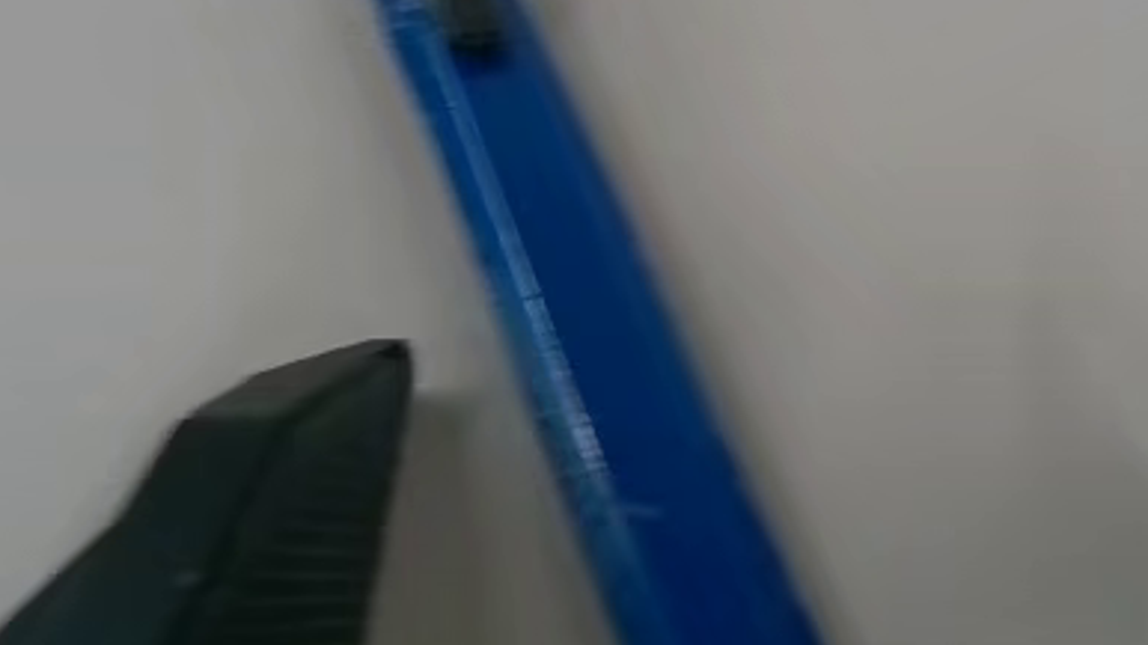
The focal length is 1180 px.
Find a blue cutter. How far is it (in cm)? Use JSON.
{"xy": [593, 381], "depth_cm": 9.8}
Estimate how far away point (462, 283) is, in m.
0.110
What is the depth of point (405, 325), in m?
0.106
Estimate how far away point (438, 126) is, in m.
0.110
